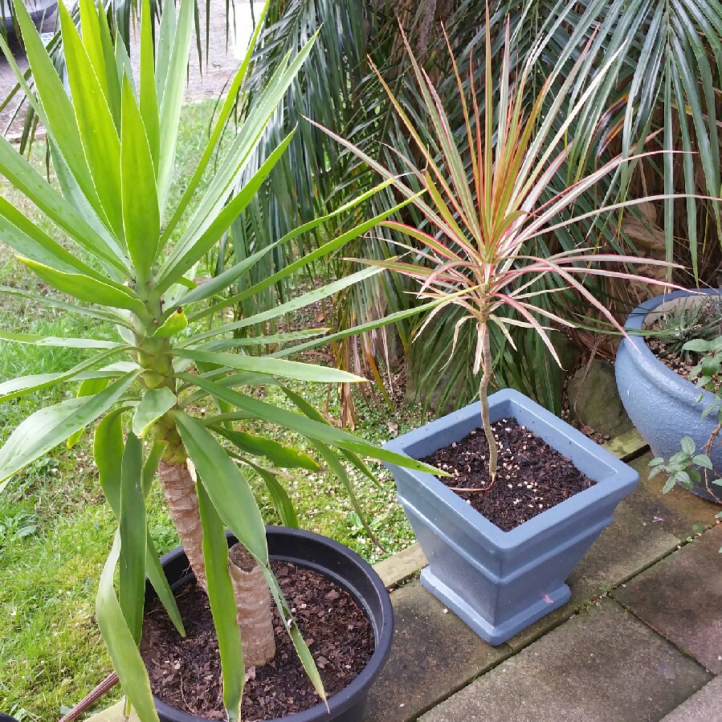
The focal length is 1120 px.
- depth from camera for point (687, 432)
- The camera is 6.7 feet from point (687, 432).
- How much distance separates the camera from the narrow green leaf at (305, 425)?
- Around 4.6 feet.
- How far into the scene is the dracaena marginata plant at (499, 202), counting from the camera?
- Somewhere near 5.1 feet.
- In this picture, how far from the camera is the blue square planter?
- Roughly 5.6 feet.
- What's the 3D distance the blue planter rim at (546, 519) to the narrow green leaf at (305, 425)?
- Around 1.7 feet.
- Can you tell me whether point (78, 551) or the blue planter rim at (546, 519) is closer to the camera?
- Closer: the blue planter rim at (546, 519)
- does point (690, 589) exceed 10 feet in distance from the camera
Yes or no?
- No.
